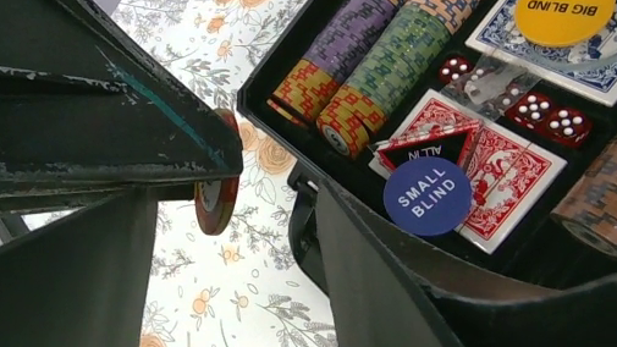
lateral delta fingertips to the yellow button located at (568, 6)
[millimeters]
188 mm right, approximately.
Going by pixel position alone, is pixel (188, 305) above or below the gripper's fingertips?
Pixel (188, 305) appears below the gripper's fingertips in the picture.
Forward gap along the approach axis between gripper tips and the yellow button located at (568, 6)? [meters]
About 0.143 m along the axis.
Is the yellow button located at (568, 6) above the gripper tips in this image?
Yes.
